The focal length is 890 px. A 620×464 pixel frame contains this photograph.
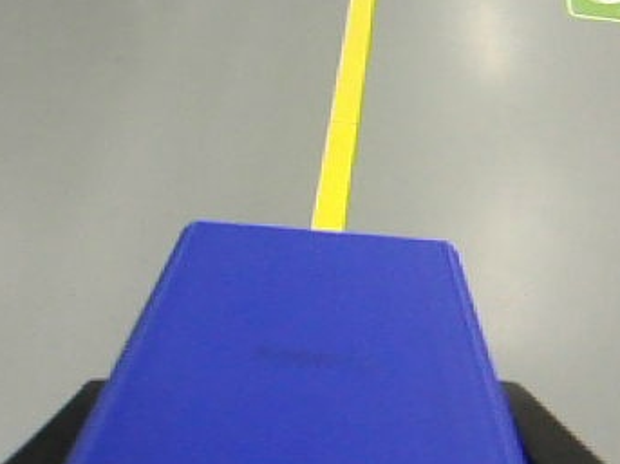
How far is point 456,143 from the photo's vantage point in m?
1.749

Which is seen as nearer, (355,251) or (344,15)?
(355,251)

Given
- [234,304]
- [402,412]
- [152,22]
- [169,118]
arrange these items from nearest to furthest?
[402,412]
[234,304]
[169,118]
[152,22]

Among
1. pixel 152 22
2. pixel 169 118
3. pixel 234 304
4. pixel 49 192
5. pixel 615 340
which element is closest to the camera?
pixel 234 304

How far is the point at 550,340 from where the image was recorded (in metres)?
1.414

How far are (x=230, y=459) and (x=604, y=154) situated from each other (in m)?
1.779

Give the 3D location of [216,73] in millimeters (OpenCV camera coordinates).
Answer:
(-195, -330, 1858)

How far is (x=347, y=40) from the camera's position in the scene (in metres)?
1.978

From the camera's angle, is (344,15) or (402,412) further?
(344,15)

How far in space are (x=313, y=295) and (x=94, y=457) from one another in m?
0.044

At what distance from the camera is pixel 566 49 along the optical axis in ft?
6.642

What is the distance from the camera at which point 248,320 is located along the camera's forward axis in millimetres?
118

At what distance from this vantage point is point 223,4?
205.0 cm

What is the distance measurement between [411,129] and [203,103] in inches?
16.34

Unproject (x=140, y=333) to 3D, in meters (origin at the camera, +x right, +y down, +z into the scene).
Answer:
(-0.021, 0.013, 0.113)

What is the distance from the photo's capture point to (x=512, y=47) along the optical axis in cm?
201.3

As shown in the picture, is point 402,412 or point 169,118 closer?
point 402,412

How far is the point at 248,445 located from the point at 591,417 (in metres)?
1.317

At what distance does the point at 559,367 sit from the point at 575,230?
0.320 meters

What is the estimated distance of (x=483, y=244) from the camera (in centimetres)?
155.6

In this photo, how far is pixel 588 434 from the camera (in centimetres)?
128.4

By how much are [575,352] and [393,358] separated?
1362mm

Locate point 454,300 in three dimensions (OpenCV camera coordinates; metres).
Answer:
(0.020, 0.010, 0.127)
